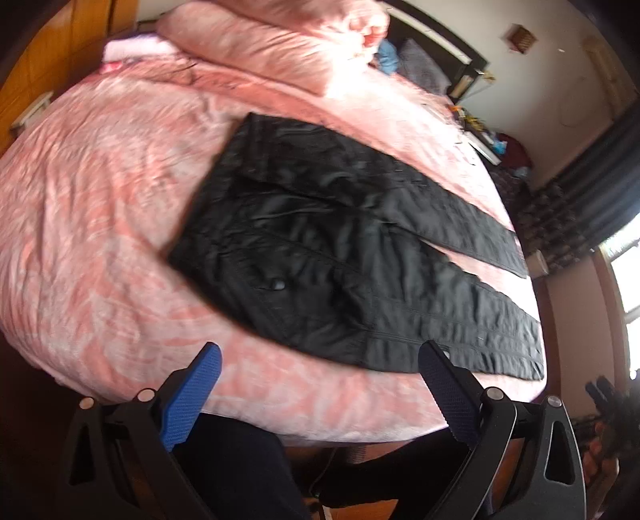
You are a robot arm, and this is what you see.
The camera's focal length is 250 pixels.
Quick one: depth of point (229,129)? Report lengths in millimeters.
It's roughly 368 millimeters from the lens.

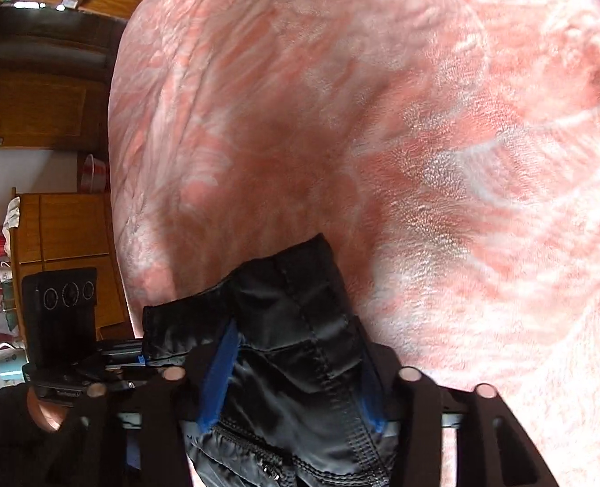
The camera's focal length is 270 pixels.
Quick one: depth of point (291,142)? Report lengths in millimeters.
It's roughly 160 millimeters from the lens.

